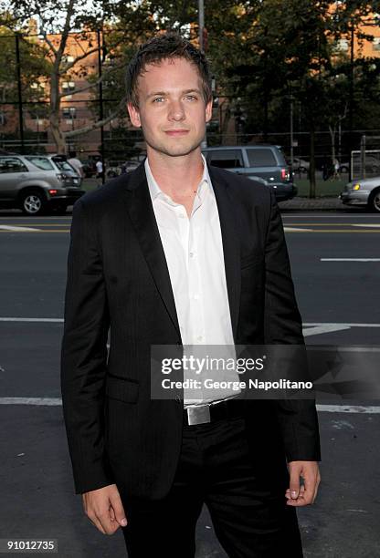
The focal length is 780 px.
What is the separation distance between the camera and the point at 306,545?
11.5 feet

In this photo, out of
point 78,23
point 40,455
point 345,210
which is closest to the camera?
point 40,455

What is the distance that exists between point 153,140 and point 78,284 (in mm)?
450

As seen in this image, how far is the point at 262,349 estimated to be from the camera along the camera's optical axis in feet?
7.30

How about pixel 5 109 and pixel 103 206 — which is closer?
pixel 103 206

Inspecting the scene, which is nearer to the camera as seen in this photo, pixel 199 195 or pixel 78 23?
pixel 199 195

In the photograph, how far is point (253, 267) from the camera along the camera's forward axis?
85.3 inches

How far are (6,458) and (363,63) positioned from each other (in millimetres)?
20400

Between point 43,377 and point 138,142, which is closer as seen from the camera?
point 43,377

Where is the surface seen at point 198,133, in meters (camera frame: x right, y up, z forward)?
(0.02, 0.41, 2.18)

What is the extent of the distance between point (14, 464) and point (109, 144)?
2359 inches

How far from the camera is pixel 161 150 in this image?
7.09 ft

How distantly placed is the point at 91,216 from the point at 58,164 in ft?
63.0

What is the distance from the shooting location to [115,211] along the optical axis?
2.15 m

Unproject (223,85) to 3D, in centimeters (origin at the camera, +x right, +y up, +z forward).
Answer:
(163, 950, 3816)

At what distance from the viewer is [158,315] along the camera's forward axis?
6.81 ft

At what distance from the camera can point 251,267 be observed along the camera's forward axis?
2.16m

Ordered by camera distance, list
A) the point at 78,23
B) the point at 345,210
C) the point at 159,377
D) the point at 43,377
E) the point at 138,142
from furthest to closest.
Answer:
the point at 138,142 > the point at 78,23 > the point at 345,210 > the point at 43,377 > the point at 159,377

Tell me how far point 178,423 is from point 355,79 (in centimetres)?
2292

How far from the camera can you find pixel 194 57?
2.17 m

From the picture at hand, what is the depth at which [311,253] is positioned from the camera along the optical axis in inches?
480

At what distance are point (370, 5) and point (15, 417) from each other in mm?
17575

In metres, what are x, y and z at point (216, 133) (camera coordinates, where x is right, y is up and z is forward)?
(1.12, 6.28, 33.59)
